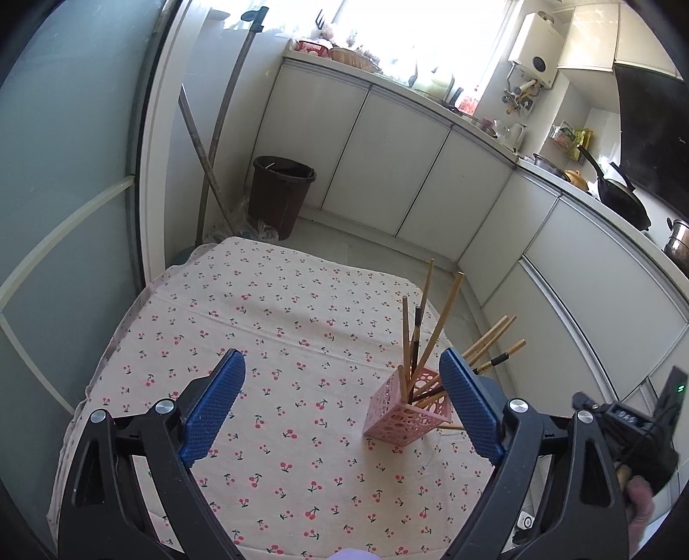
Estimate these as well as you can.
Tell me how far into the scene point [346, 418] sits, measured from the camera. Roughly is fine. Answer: Approximately 34 centimeters.
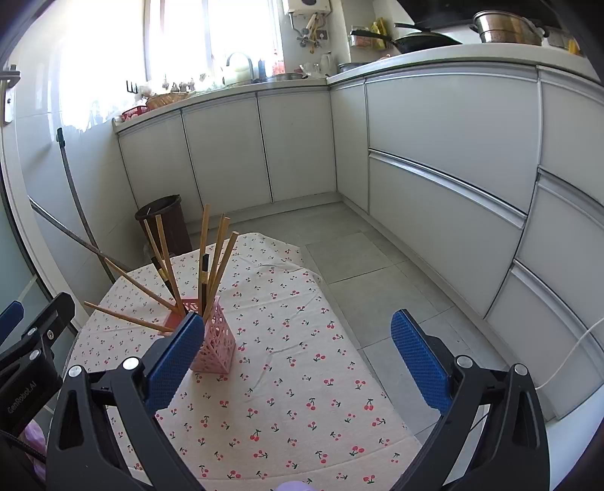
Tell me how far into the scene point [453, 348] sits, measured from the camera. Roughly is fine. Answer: Approximately 53 centimeters.
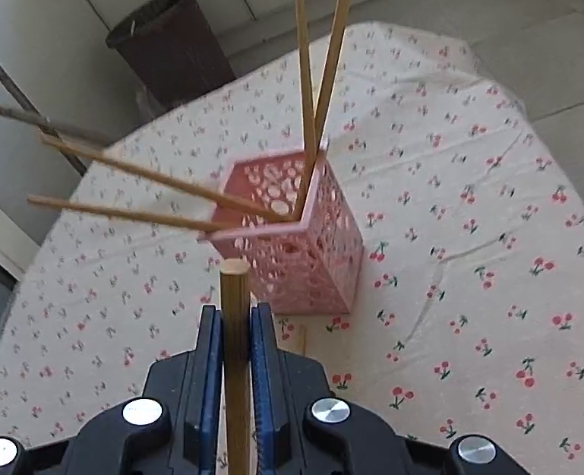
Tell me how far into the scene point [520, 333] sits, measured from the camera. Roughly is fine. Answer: Approximately 27 centimeters.
